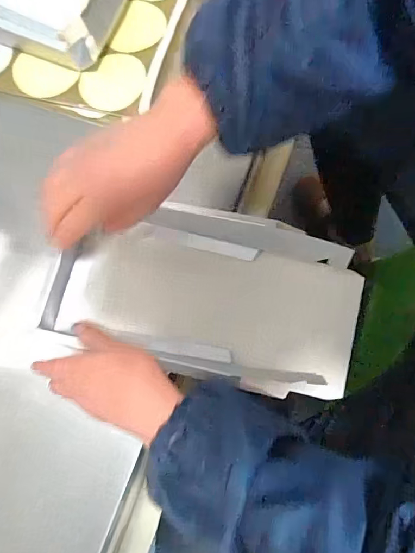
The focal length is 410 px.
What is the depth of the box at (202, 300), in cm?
42.8
